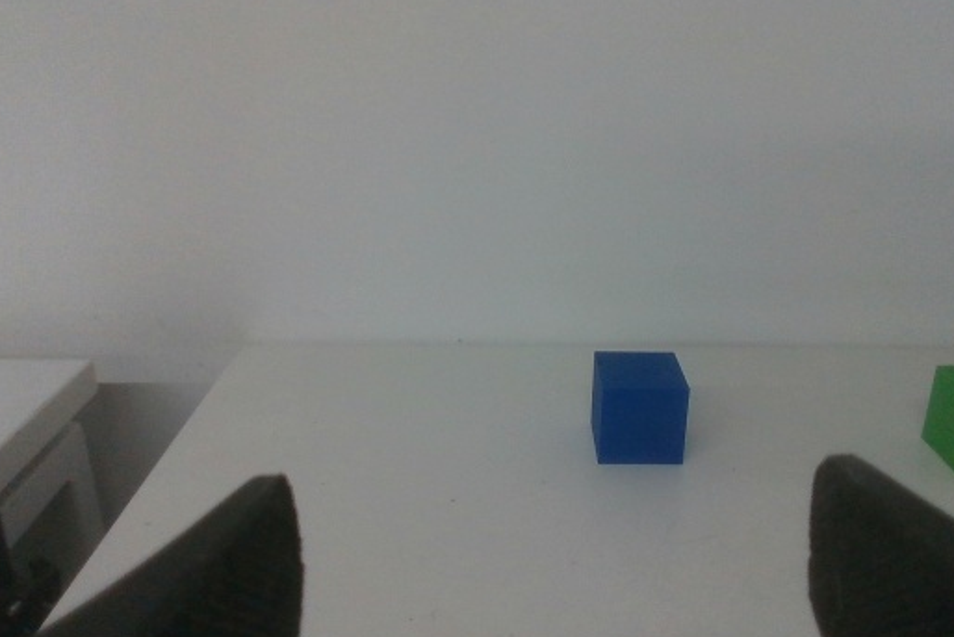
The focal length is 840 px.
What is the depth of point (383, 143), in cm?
60.2
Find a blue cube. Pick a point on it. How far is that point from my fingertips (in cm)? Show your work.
Where the fingertips would meet: pixel (569, 518), depth ~ 11.9 cm
Blue cube: pixel (639, 385), depth ~ 48.4 cm
Forward = object depth - fingertip depth = 48.4 - 11.9 = 36.5 cm
Right of the fingertips ~ 5.2 cm
Down from the fingertips ~ 1.1 cm
Straight-line distance = sqrt(forward**2 + right**2 + down**2) = sqrt(36.5**2 + 5.2**2 + 1.1**2) = 36.9 cm
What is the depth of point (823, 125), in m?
0.597
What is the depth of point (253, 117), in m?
0.595
